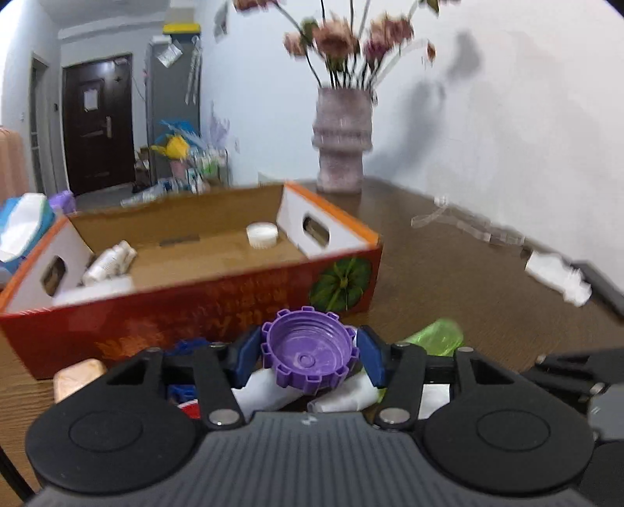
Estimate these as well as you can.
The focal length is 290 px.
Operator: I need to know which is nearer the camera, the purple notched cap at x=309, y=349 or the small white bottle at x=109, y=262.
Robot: The purple notched cap
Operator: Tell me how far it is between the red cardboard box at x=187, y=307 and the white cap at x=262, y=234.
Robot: 20.5 cm
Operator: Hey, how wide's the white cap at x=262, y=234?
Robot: 4.2 cm
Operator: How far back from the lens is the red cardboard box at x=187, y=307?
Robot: 18.5 cm
